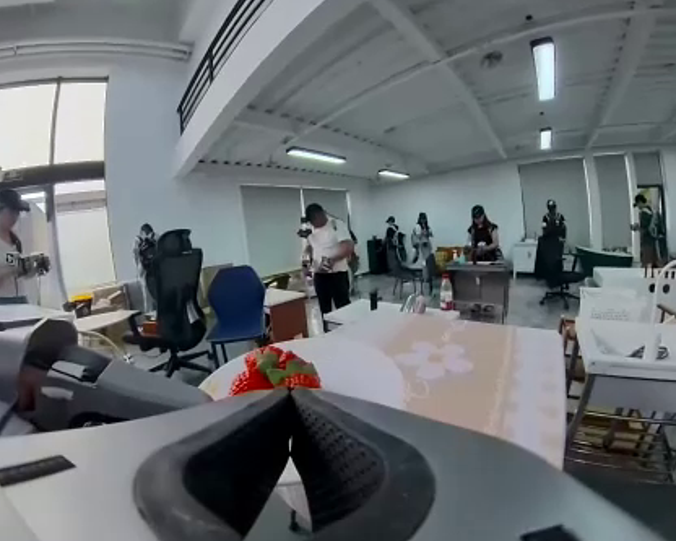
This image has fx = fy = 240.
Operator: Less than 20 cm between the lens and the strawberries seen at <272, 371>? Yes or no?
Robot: Yes
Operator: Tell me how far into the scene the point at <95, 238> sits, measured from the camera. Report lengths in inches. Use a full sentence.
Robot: From the viewpoint of this photo, the point at <95, 238> is 110.4 in away.
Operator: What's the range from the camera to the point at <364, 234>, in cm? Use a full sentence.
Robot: The point at <364, 234> lies at roughly 630.2 cm from the camera.
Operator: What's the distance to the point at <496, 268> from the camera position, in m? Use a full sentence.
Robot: The distance between the lens and the point at <496, 268> is 2.815 m.
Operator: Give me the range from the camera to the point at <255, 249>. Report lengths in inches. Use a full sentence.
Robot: The estimated depth of the point at <255, 249> from the camera is 184.2 in.
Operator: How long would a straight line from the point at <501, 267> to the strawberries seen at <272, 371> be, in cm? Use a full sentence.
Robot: The point at <501, 267> and the strawberries seen at <272, 371> sit about 339.6 cm from each other.
